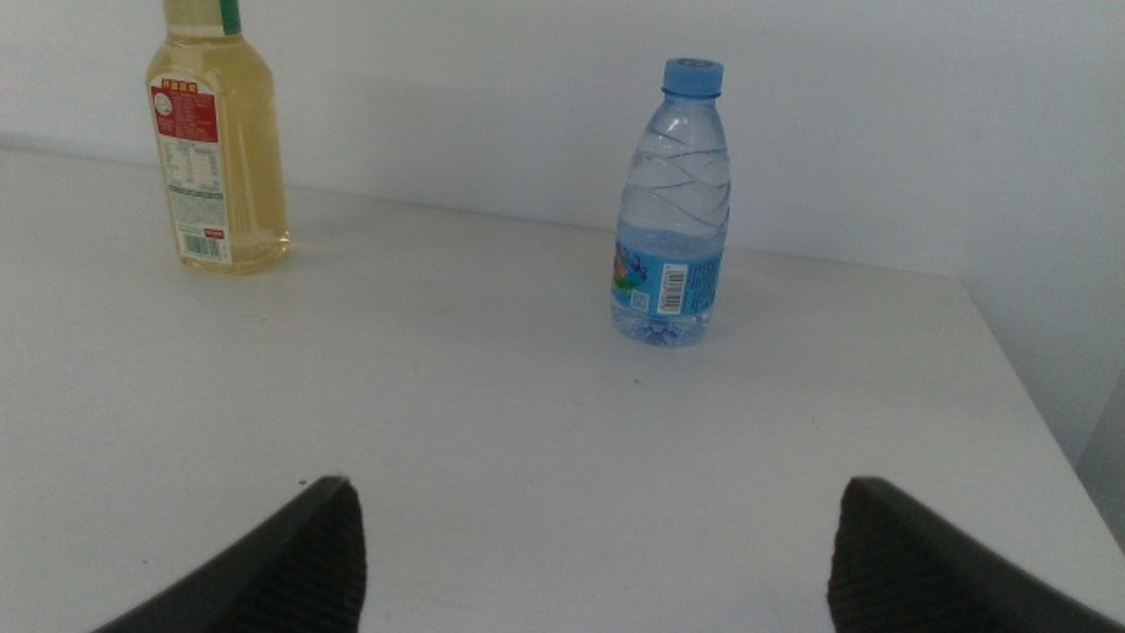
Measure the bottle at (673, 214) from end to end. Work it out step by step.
Physical size: about 16.8 cm
Endpoints: (652, 344), (699, 60)
Size in the image = sqrt((699 - 652)^2 + (344 - 60)^2) = 288 px
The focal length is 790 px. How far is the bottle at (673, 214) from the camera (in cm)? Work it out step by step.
Depth = focal length * physical size / size in the image = 790 * 16.8 / 288 = 46.1 cm
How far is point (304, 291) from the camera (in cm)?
52.5
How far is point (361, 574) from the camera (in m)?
0.116
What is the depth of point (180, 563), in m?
0.318
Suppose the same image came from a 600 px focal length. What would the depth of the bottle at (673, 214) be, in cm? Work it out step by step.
Depth = focal length * physical size / size in the image = 600 * 16.8 / 288 = 35.0 cm
